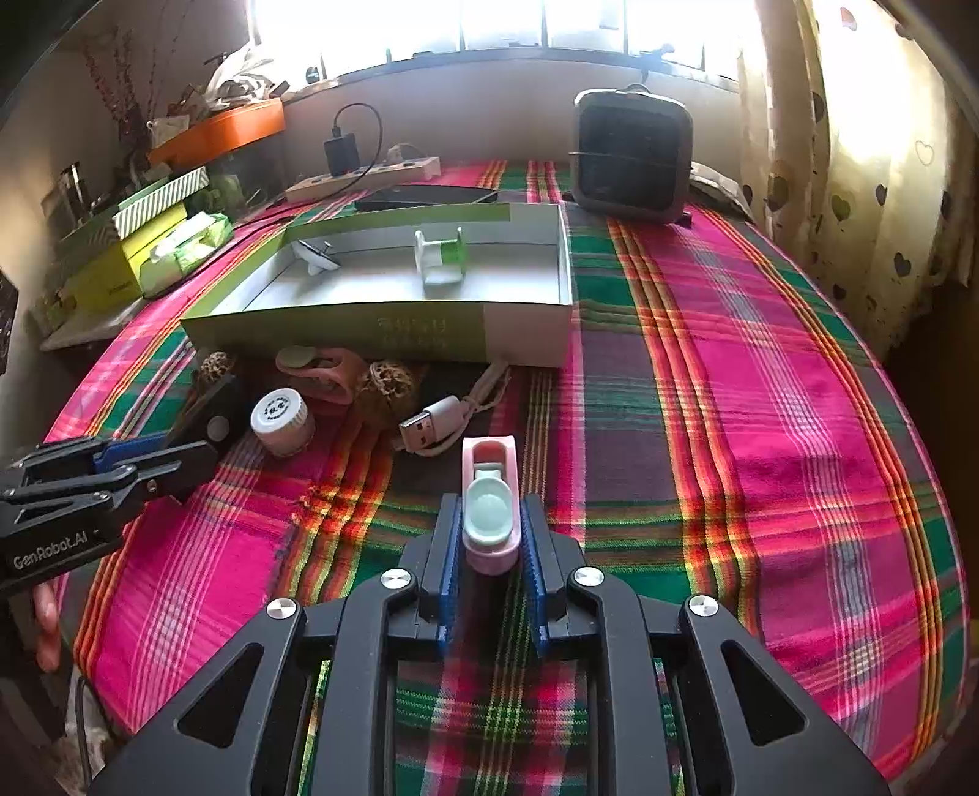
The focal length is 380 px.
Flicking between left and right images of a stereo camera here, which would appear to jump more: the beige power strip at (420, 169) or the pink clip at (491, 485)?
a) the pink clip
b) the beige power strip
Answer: a
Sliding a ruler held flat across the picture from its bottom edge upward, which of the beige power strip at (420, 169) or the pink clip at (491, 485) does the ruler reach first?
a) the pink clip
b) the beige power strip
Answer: a
